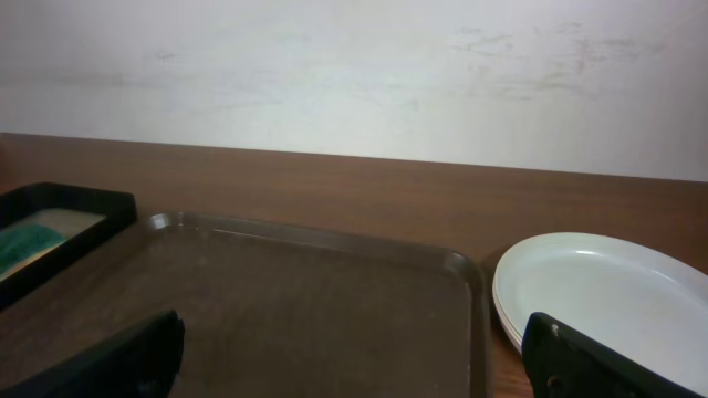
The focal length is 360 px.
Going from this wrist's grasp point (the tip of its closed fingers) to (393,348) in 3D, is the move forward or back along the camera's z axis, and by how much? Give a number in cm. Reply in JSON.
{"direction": "forward", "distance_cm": 19.2}

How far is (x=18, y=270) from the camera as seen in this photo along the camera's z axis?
1.085ft

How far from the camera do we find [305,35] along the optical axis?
1.889ft

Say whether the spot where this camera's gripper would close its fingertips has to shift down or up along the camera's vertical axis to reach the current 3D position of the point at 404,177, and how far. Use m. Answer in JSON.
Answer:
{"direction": "up", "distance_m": 0.067}

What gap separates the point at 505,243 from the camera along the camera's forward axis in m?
0.41

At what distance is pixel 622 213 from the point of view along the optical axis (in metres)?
0.46

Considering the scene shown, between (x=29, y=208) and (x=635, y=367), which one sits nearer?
(x=635, y=367)

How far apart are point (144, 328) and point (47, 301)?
0.36 m

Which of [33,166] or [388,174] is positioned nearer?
[388,174]

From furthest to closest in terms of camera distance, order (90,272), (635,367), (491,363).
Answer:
(90,272)
(491,363)
(635,367)

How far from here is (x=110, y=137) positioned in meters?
0.78

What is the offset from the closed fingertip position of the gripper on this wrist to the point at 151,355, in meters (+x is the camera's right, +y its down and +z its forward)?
(-0.045, 0.001, -0.014)

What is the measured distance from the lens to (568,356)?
0.249ft

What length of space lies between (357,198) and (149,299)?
0.28m

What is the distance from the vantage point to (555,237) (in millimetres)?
379

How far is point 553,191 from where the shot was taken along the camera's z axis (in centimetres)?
51.8

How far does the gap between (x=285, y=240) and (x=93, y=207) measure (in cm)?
28.0

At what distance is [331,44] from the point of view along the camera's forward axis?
22.54 inches

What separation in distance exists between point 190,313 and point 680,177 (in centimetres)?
69.2

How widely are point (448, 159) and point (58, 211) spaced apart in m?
0.59

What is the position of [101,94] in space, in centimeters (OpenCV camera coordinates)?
(-51.5, -21.3, 73.4)

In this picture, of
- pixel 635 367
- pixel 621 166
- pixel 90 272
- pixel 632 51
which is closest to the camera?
pixel 635 367

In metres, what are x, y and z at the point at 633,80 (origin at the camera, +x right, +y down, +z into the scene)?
(0.392, -0.163, 0.493)

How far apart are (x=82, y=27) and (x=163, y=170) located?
33.5 centimetres

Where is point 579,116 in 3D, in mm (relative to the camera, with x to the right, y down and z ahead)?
(341, -121, 532)

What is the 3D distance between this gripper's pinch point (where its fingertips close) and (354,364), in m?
0.20

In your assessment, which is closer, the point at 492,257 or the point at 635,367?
the point at 635,367
